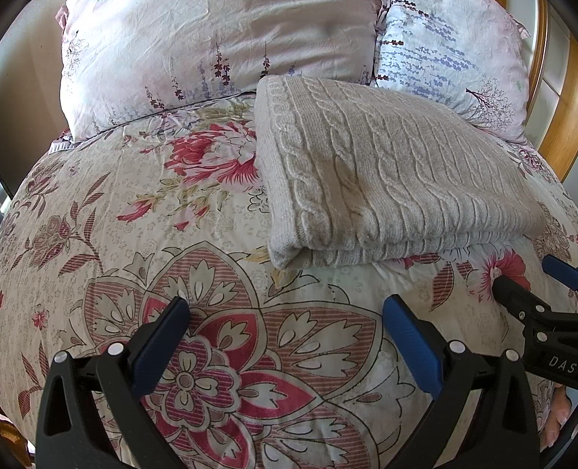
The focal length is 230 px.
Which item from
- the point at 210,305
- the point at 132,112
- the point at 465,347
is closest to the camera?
the point at 465,347

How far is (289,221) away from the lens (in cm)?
9.6

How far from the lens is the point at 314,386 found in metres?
0.085

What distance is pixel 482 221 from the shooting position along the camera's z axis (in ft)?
0.353

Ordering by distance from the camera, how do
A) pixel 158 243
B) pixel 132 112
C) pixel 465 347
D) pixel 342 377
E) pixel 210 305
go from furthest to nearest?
pixel 132 112 > pixel 158 243 > pixel 210 305 > pixel 342 377 > pixel 465 347

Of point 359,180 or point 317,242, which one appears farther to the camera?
point 359,180

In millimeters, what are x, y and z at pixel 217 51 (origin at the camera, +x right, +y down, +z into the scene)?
(-85, -220, 205)

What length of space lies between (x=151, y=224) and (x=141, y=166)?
0.089m

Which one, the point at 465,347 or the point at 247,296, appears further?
the point at 247,296

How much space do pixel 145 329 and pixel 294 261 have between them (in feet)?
0.243

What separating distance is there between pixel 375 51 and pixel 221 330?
40.0 centimetres

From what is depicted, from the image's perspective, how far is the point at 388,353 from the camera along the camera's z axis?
9.3 centimetres

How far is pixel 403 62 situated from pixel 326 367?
376mm

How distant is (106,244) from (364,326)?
179 millimetres

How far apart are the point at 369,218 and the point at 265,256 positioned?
0.193ft

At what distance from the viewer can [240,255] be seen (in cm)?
12.7

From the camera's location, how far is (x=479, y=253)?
0.129 m

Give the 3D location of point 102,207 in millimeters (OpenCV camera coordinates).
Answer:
(-166, -25, 157)

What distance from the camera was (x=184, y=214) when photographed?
14.7cm

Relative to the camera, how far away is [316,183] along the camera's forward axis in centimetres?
10.6

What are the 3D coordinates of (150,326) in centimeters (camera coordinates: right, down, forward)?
(-5.7, 3.7, 7.8)

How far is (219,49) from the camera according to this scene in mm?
203

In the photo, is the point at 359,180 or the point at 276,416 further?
the point at 359,180
